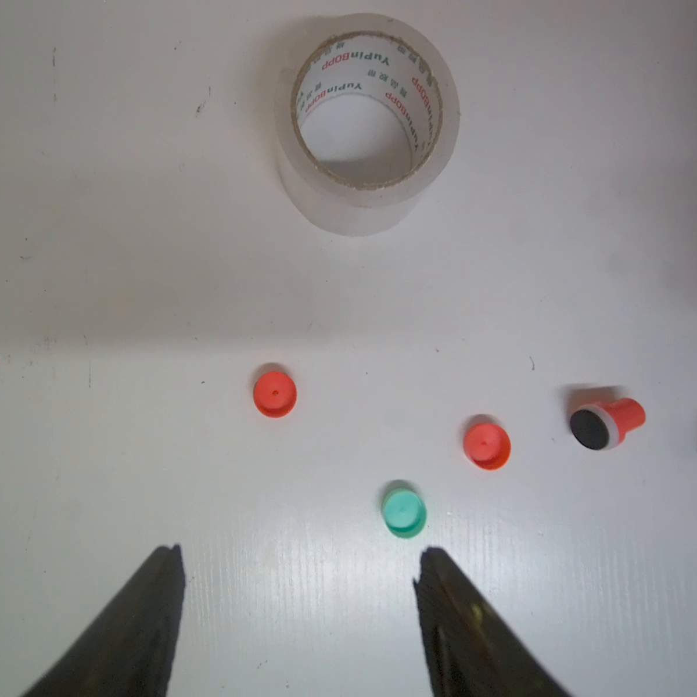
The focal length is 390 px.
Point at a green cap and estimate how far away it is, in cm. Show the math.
Position in the image: (405, 512)
Edges: (391, 490), (416, 534)
Size in the image = √((416 - 391)² + (534 - 490)²) = 51 px
Physical size ≈ 2.9 cm
Depth = focal length · physical size / size in the image = 390 · 2.9 / 51 = 22.2 cm
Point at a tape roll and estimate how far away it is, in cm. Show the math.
Position in the image: (366, 54)
Edges: (276, 130), (459, 117)
Size in the image = √((459 - 276)² + (130 - 117)²) = 183 px
Physical size ≈ 9.5 cm
Depth = focal length · physical size / size in the image = 390 · 9.5 / 183 = 20.2 cm
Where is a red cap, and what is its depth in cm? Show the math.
Position in the image: (273, 395)
Edges: (275, 371), (275, 417)
Size in the image = 417 - 371 = 46 px
Physical size ≈ 2.6 cm
Depth = focal length · physical size / size in the image = 390 · 2.6 / 46 = 22.0 cm
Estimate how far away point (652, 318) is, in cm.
24.8
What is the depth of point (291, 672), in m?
0.234
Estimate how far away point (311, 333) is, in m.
0.243
